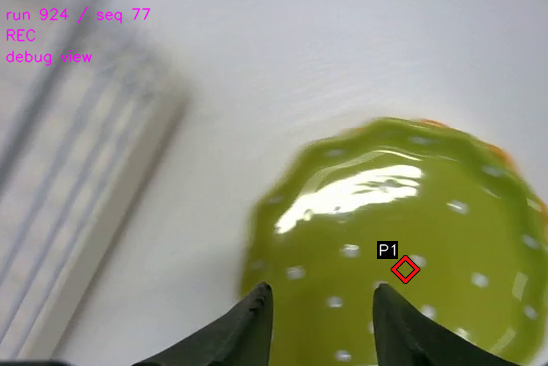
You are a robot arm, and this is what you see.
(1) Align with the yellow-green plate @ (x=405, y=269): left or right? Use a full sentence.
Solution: The yellow-green plate @ (x=405, y=269) is positioned to the gripper's right.
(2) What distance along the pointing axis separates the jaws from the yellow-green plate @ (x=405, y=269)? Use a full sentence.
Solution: Measured along the approach axis, the fingertips are short of the yellow-green plate @ (x=405, y=269) by 71 mm.
